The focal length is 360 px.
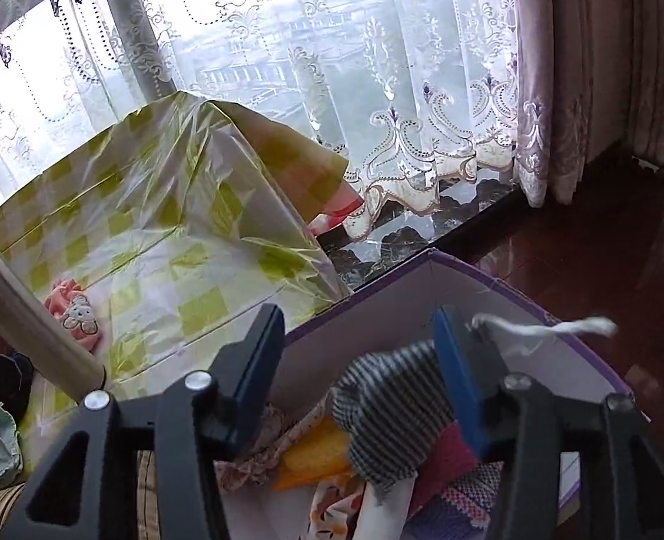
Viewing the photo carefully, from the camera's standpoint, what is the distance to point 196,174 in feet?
1.535

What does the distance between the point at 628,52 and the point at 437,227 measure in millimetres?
1096

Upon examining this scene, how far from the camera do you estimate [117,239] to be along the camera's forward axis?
570mm

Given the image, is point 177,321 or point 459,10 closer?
point 177,321

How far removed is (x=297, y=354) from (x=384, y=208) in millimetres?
906

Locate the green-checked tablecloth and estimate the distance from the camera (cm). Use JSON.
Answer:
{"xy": [166, 228], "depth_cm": 53.9}

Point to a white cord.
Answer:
(543, 328)

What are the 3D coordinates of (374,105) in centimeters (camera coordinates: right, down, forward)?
(11.0, -43.3, 88.2)

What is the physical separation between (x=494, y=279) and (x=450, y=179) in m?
0.936

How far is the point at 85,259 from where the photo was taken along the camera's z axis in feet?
1.824

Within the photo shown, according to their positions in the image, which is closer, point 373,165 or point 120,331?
point 120,331

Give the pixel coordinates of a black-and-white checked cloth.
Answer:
[384, 410]

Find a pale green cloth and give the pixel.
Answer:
(2, 446)

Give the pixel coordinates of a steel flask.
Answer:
(19, 310)

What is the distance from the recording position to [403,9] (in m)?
0.722

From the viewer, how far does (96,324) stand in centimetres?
40.8

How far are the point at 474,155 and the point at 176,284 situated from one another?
3.405ft

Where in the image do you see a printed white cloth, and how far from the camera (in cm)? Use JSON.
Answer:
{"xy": [331, 522], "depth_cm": 25.2}

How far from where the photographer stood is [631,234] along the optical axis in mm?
967

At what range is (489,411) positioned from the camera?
0.073m

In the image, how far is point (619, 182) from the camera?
113.6 cm

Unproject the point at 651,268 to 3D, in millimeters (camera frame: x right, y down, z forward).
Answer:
(1044, 45, 850)
